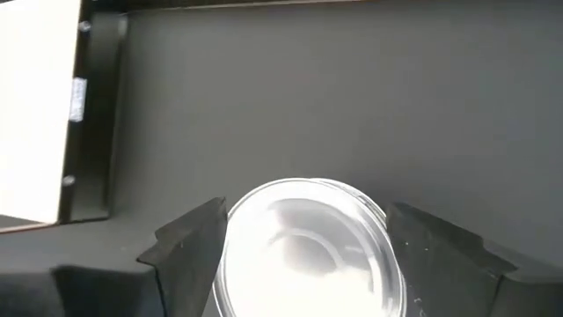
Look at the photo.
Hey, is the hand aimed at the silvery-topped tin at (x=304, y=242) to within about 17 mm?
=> Nope
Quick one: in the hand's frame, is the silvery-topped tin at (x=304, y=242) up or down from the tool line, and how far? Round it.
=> Down by 4 cm
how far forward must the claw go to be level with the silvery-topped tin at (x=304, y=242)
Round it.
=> ~3 cm
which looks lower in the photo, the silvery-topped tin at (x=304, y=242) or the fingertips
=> The silvery-topped tin at (x=304, y=242)
